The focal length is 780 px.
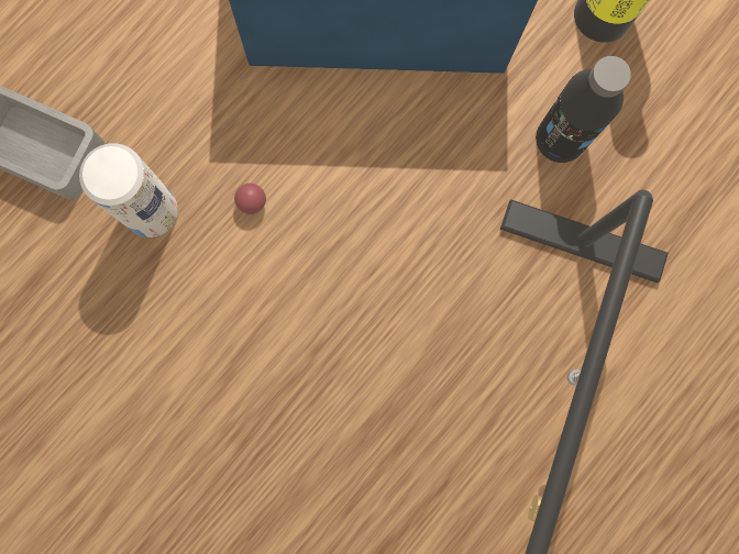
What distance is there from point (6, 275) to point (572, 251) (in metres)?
0.551

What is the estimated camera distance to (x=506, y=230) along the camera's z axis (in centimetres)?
76.4

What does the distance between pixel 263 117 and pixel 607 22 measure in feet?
1.150

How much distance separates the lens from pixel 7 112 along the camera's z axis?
2.541 feet

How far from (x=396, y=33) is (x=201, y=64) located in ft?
0.688

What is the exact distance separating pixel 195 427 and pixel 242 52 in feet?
1.240

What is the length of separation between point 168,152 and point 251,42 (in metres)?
0.137

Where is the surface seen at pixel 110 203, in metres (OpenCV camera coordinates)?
(-0.211, -0.060, 0.633)

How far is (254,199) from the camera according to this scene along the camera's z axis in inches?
29.17

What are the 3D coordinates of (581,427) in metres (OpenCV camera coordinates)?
(0.154, 0.109, 0.572)

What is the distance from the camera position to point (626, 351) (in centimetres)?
75.4

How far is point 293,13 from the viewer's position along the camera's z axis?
2.244 ft

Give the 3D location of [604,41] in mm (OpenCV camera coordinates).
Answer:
(240, -241, 801)

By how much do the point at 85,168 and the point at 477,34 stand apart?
36.6cm

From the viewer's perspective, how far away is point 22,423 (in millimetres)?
732

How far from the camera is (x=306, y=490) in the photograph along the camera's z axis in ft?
2.386

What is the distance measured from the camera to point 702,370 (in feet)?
2.469

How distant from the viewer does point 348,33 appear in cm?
71.8
